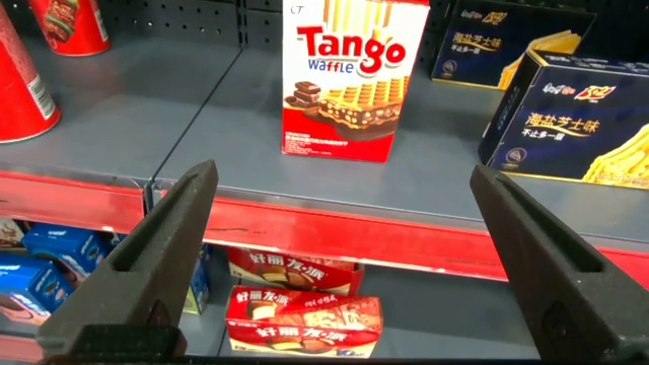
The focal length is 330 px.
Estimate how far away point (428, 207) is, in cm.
26.8
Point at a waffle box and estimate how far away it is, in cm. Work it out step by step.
Location: (352, 39)
Edges: (283, 80), (409, 81)
Size in pixels = sqrt((409 - 283)^2 + (81 - 80)^2) = 126 px
True size ≈ 9.5 cm
Distance from the camera = focal length * true size / size in pixels = 330 * 9.5 / 126 = 24.9 cm
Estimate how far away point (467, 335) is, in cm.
60.0
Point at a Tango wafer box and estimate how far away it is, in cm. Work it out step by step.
Location: (287, 322)
Edges: (226, 317), (380, 329)
Size in pixels = sqrt((380 - 226)^2 + (329 - 317)^2) = 154 px
True size ≈ 22.9 cm
Distance from the camera = focal length * true size / size in pixels = 330 * 22.9 / 154 = 49.1 cm
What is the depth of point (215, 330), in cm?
55.9
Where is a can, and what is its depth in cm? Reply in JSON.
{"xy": [71, 21], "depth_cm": 38.6}
